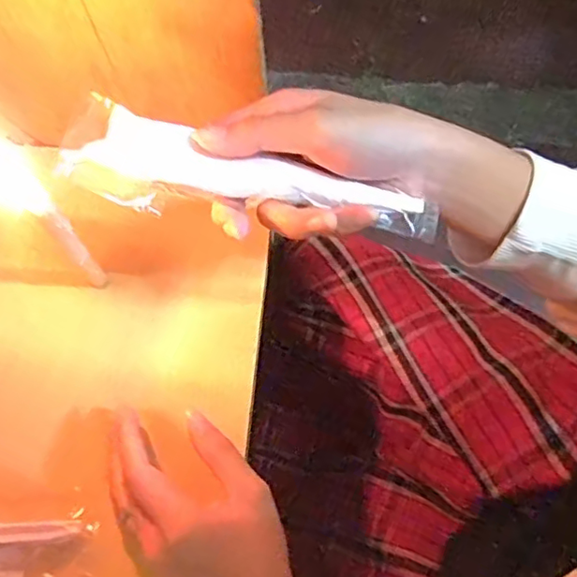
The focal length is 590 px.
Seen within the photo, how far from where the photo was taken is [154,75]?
1.232 ft

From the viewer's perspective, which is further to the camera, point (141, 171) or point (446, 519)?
point (446, 519)

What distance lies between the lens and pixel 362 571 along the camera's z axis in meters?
0.496

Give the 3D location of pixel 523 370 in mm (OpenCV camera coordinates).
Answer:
(186, 65, 466)

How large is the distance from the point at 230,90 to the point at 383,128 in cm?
13.8

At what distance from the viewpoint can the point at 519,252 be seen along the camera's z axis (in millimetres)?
334

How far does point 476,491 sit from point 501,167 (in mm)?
264

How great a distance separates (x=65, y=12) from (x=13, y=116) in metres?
0.129

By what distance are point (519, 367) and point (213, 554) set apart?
11.19 inches

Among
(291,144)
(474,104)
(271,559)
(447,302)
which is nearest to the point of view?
(291,144)

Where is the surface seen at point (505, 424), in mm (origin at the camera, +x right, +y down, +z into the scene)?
(164, 103, 445)

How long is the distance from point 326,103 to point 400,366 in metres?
0.257

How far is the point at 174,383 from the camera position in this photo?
1.328 ft

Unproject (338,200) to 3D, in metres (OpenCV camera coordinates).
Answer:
(0.025, -0.044, 0.296)

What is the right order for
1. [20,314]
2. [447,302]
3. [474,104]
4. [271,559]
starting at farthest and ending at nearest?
[474,104], [447,302], [20,314], [271,559]

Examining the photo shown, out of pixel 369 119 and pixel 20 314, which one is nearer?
pixel 369 119

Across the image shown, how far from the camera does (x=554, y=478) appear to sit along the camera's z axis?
416 mm

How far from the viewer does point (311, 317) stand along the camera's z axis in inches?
21.09

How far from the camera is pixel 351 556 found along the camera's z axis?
0.508 m

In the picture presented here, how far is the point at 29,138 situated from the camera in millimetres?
458

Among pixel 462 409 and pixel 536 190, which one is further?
pixel 462 409

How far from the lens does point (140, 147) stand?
11.39 inches

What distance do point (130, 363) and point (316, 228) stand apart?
202mm
